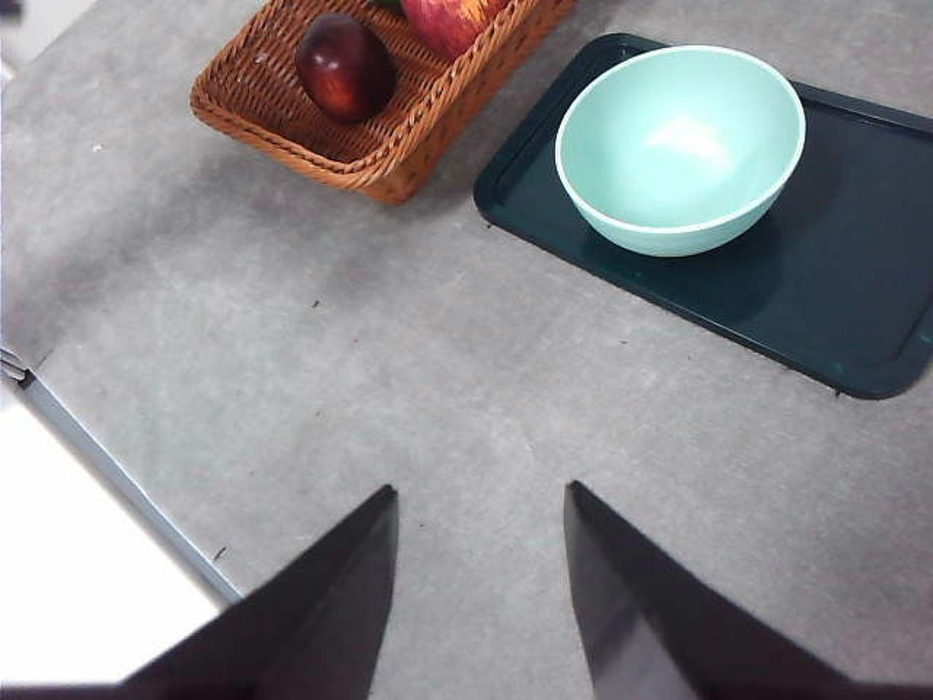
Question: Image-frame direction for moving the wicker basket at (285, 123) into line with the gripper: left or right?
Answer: right

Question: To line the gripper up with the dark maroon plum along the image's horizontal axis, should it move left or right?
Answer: left

